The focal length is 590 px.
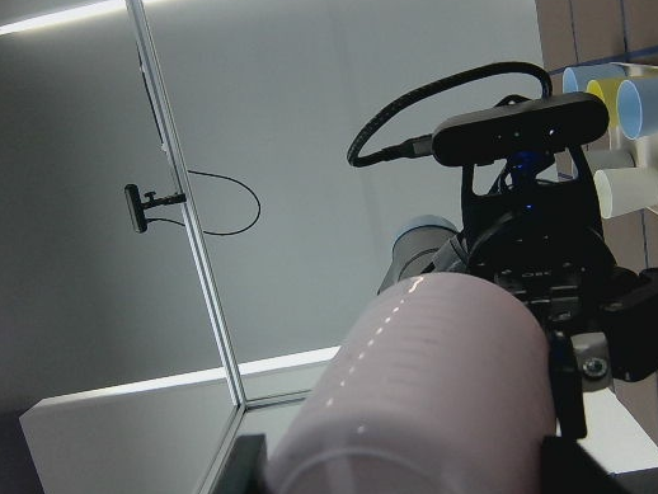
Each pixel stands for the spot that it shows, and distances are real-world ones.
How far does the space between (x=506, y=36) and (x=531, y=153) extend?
1.951 meters

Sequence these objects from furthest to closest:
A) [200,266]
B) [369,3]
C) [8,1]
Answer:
[8,1] → [369,3] → [200,266]

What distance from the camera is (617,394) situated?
128.8cm

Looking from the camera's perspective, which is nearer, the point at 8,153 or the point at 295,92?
the point at 295,92

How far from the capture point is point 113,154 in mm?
2319

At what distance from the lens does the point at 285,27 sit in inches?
83.94

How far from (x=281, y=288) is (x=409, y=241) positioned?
6.239 feet

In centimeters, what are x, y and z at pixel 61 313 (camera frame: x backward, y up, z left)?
(-256.1, -27.9, 112.8)

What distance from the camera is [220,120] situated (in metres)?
2.265

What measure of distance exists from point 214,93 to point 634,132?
1.761m

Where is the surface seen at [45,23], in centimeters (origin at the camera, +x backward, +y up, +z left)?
(-221.6, 82.4, 104.3)

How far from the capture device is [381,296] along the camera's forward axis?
18.5 centimetres

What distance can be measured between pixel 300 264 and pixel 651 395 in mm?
1500

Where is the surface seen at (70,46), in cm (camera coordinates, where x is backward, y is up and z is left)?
(-222.8, 74.5, 95.6)

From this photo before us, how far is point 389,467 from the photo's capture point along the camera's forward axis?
11.8 cm

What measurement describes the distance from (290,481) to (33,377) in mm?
2907

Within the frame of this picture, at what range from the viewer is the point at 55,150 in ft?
7.721

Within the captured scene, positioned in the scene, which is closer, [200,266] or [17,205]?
[200,266]

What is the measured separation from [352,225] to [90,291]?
1.132 meters

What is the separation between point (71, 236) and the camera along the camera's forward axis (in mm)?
2449

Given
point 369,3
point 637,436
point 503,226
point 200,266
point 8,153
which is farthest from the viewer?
point 8,153

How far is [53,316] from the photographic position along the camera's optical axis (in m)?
2.571

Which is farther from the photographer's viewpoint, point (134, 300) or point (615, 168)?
point (134, 300)
